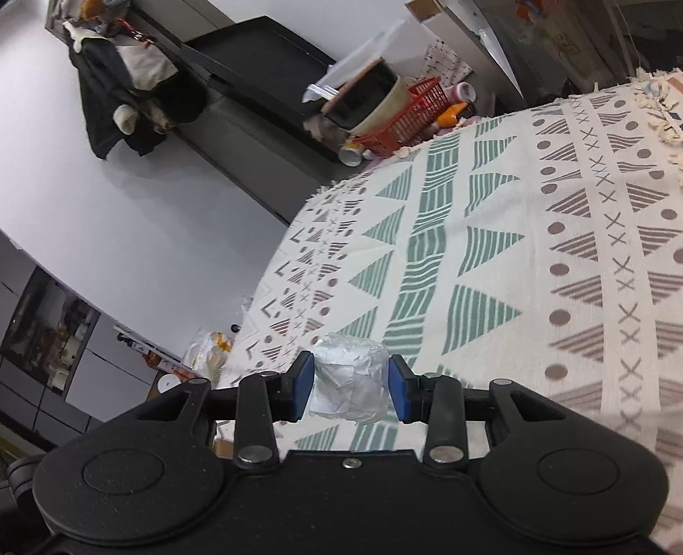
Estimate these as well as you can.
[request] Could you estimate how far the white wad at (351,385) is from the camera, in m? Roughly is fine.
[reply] 0.13 m
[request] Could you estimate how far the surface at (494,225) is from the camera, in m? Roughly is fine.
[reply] 0.31 m
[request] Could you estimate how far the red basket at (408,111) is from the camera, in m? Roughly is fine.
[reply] 0.51 m
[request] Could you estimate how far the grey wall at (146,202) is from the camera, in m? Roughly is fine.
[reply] 1.26 m
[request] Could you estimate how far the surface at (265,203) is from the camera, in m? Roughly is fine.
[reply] 1.69 m
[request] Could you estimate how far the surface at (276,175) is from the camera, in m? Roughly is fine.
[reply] 1.45 m
